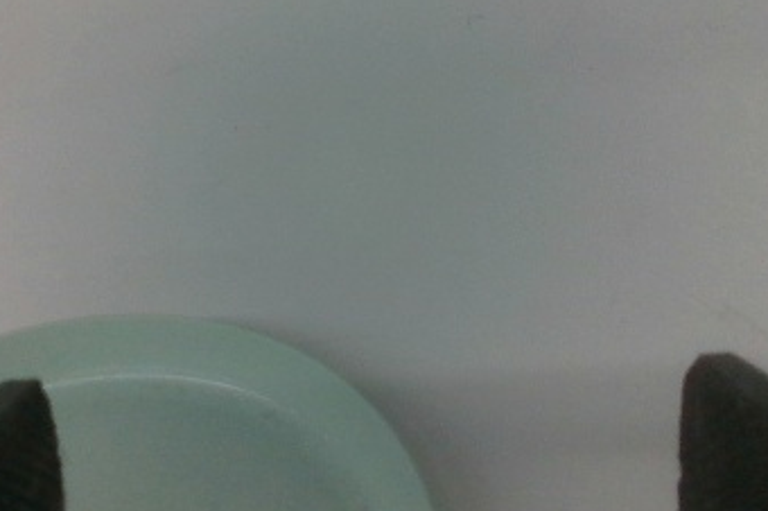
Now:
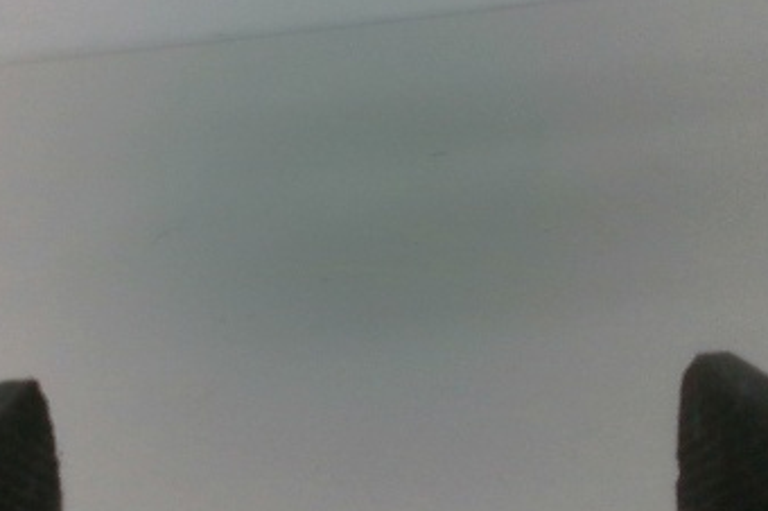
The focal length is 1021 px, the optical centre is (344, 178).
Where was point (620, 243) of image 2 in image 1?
[664, 85]
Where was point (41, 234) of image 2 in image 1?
[46, 71]
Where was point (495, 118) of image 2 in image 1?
[529, 2]
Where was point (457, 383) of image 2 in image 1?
[487, 181]
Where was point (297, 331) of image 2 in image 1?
[312, 141]
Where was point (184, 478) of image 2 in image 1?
[178, 245]
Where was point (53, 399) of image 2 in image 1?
[40, 185]
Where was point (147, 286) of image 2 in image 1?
[154, 108]
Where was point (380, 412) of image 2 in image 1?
[401, 201]
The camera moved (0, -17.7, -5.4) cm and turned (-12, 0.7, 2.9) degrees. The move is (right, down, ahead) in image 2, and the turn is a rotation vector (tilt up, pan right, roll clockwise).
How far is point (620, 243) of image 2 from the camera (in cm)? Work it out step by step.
In image 1: (664, 85)
Lens distortion: small
Corrected for the turn = (664, 85) rotated by (12, -0.7, -2.9) degrees = (653, -154)
Parallax in y = -154 - 243 = -397 px
Pixels from centre = -154 - 178 = -332 px
Depth = (focal length * move down - pixels from centre * move ahead) / parallax = (1021 * (-17.7) - (-332) * (-5.4)) / (-397) = (-18071.7 - 1792.8) / (-397) = -19864.5 / (-397) = 50.0 cm
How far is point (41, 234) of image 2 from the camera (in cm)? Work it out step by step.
In image 1: (46, 71)
Lens distortion: small
Corrected for the turn = (46, 71) rotated by (12, -0.7, -2.9) degrees = (8, -137)
Parallax in y = -137 - 234 = -371 px
Pixels from centre = -137 - 178 = -315 px
Depth = (focal length * move down - pixels from centre * move ahead) / parallax = (1021 * (-17.7) - (-315) * (-5.4)) / (-371) = (-18071.7 - 1701) / (-371) = -19772.7 / (-371) = 53.3 cm
